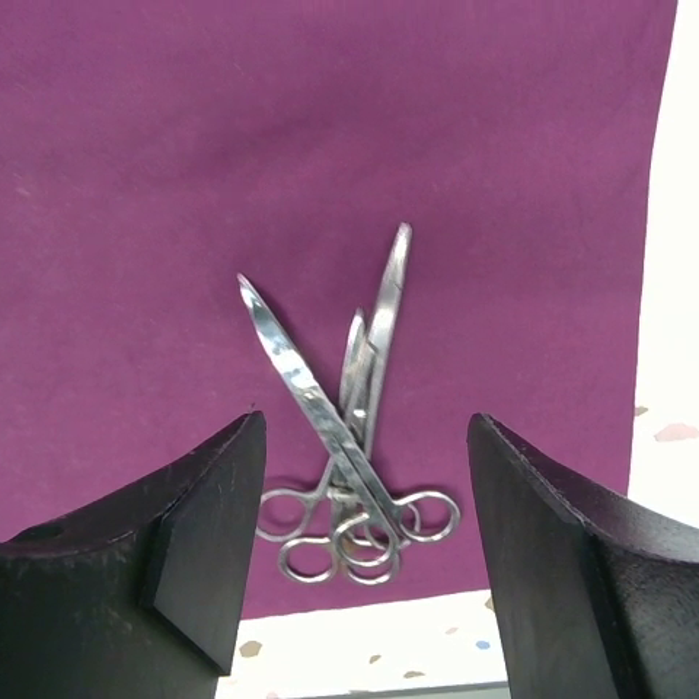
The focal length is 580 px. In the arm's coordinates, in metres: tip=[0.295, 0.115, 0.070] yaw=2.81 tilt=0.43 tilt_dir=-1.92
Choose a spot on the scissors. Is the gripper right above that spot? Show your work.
Scissors: at (364, 506)
Where the gripper would land: (366, 338)
Gap right in the picture ~ -0.001 m
Gap up in the picture ~ -0.076 m
Picture right, in the arm's axes = (cos(yaw), sin(yaw)) = (cos(2.81), sin(2.81)) = (-0.946, 0.326)
Picture up, in the arm's axes = (-sin(yaw), cos(yaw)) = (-0.326, -0.946)
Move = gap right * picture right + gap up * picture up = -0.001 * (-0.946, 0.326) + (-0.076) * (-0.326, -0.946) = (0.026, 0.072) m
Goal = tip + move = (0.295, 0.115) + (0.026, 0.072) = (0.321, 0.187) m
Distance to move = sqrt(0.026**2 + 0.072**2) = 0.077 m
Lined up (within 0.02 m)? 0.077 >= 0.02, so no
